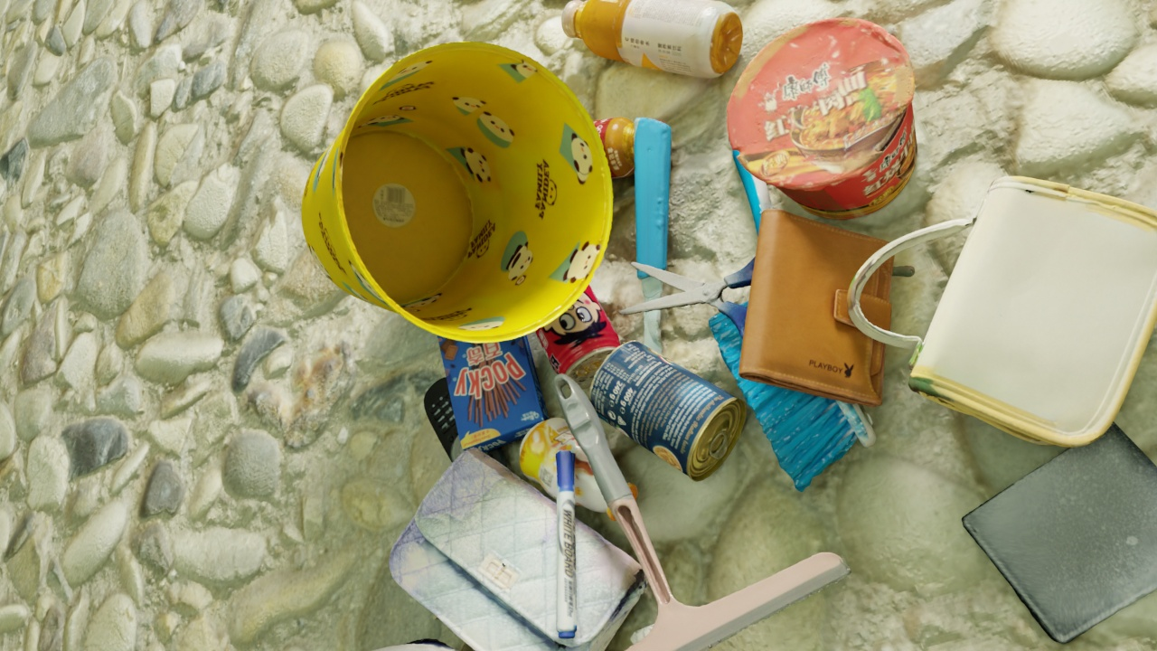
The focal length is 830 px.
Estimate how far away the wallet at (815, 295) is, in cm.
61.0
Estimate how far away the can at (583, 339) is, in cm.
76.0
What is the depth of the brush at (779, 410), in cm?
68.4
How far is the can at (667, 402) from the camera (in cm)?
68.7
